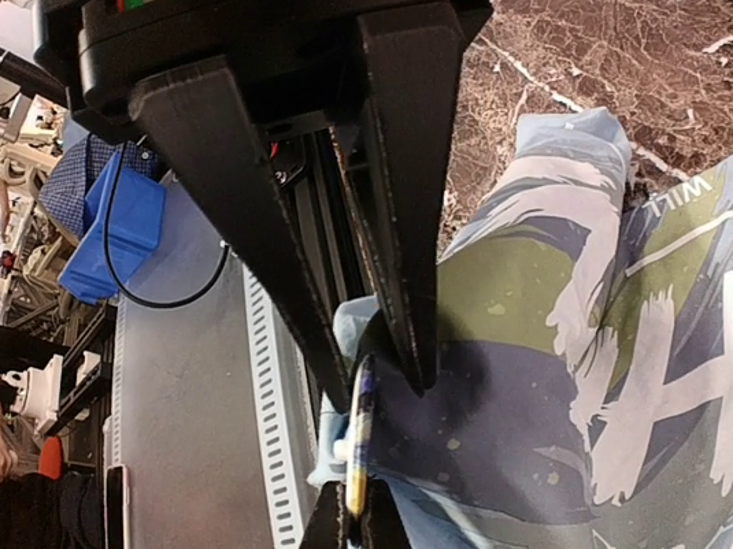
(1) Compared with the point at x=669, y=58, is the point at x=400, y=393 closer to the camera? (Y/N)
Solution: Y
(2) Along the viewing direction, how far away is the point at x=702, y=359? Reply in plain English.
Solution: Roughly 16.3 centimetres from the viewpoint.
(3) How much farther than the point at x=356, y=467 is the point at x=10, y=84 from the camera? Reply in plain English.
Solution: The gap is 55.3 centimetres.
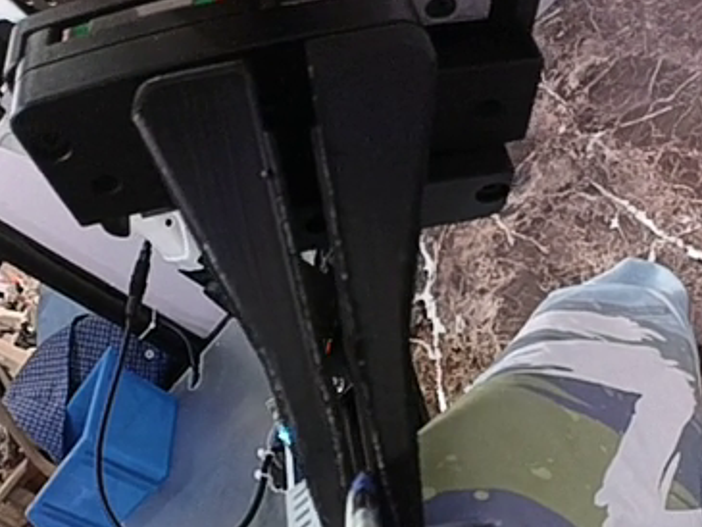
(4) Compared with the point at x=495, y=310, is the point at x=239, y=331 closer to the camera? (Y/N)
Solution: N
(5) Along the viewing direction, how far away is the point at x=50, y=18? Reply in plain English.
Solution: Roughly 11.0 centimetres from the viewpoint.
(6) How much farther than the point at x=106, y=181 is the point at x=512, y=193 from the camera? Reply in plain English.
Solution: The gap is 36.2 centimetres.
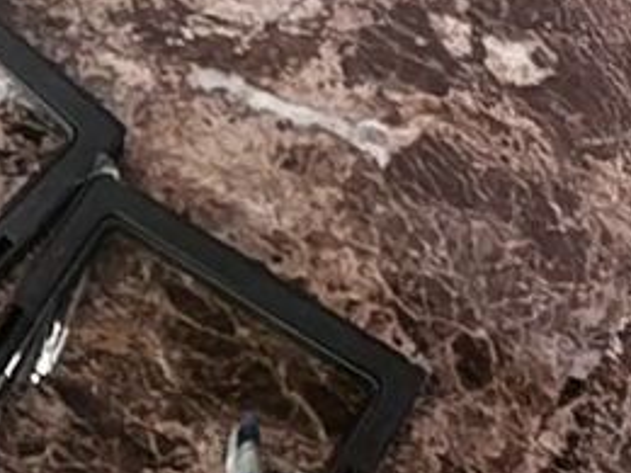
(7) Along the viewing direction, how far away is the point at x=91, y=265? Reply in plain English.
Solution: Roughly 14.6 centimetres from the viewpoint.
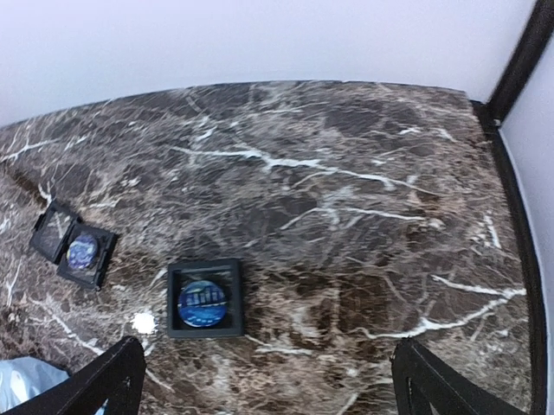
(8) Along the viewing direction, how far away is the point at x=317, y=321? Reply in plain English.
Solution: Roughly 24.4 centimetres from the viewpoint.
